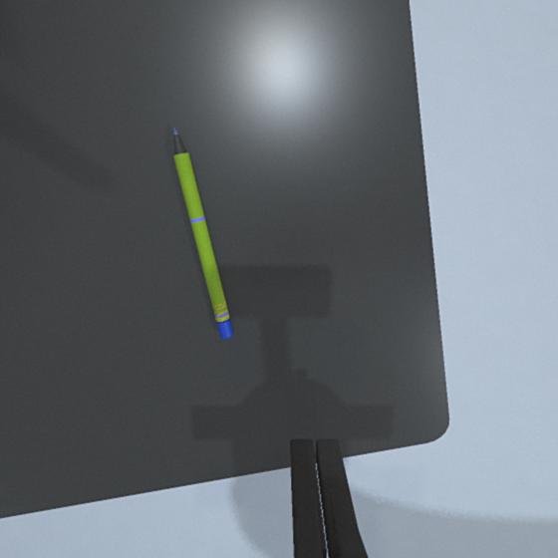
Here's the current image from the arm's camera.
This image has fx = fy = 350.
Tell me whether the pen at column 201, row 236 is closer to the camera than the spot at column 186, row 449. Reply YES or NO. Answer: YES.
If I'm looking through this camera, how far away is the spot at column 427, row 404? Answer in a sentence. Answer: The spot at column 427, row 404 appears at a camera distance of 21.8 cm.
How far away from the viewer does the spot at column 362, row 476 sit? Answer in a sentence. Answer: From where the picture was taken, the spot at column 362, row 476 is about 23.5 cm away.
whether the spot at column 0, row 392 is farther from the viewer than the spot at column 16, row 150
Reply YES or NO. Answer: YES.
